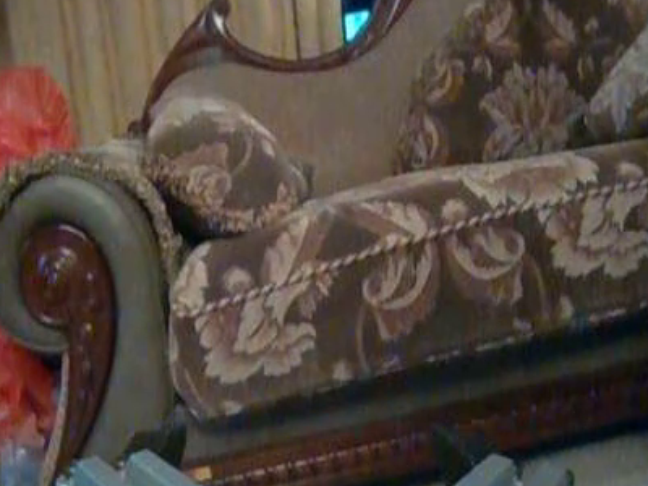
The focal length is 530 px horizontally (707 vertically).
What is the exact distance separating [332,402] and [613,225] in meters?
0.546

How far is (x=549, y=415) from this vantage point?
1058mm

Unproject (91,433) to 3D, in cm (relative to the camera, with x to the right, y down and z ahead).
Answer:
(-42.4, 26.0, 92.2)

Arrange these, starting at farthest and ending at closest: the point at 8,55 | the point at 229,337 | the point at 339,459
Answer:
the point at 8,55 > the point at 339,459 > the point at 229,337

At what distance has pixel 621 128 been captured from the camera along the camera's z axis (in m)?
1.358

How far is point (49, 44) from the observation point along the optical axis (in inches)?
84.22

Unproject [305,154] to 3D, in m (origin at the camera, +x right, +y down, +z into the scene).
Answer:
(-0.062, -0.210, 1.682)

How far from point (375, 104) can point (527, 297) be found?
3.075 ft

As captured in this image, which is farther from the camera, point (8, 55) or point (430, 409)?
point (8, 55)

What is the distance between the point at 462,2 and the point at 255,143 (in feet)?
3.514

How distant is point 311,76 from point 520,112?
2.137ft

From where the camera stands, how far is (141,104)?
221.6 cm

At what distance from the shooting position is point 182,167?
96.9cm

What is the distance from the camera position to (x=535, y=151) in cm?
151.2

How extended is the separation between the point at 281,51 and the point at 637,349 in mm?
1647

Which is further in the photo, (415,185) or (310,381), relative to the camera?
(415,185)

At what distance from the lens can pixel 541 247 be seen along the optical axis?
934 mm

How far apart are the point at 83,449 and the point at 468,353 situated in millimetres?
702

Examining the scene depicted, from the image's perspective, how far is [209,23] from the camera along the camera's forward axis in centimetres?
175.9

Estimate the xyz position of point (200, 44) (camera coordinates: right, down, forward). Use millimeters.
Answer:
(-418, -499, 1755)

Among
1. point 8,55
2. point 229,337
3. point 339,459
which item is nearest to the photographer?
point 229,337

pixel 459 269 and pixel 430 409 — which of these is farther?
pixel 430 409

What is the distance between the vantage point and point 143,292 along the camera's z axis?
35.70 inches
